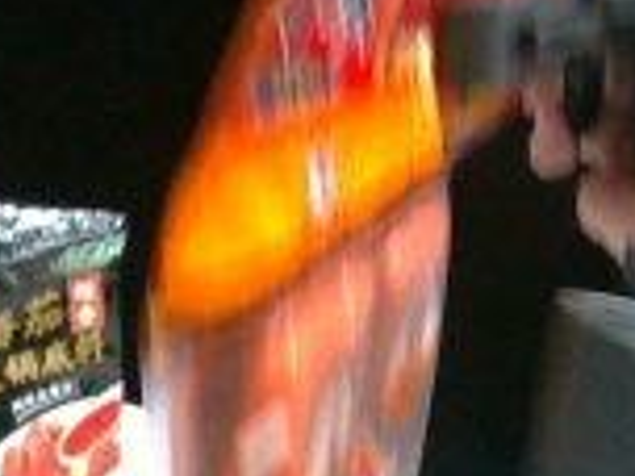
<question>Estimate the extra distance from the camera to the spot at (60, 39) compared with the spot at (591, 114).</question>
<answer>Around 3.1 ft</answer>
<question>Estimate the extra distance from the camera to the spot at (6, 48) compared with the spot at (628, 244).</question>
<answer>Around 3.2 ft</answer>
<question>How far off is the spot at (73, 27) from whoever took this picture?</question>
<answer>Around 4.1 ft</answer>
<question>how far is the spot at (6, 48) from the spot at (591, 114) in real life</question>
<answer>Around 3.7 ft</answer>
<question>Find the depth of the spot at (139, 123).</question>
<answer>Around 4.1 ft</answer>
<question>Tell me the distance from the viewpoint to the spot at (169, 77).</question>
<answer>Around 4.1 ft</answer>
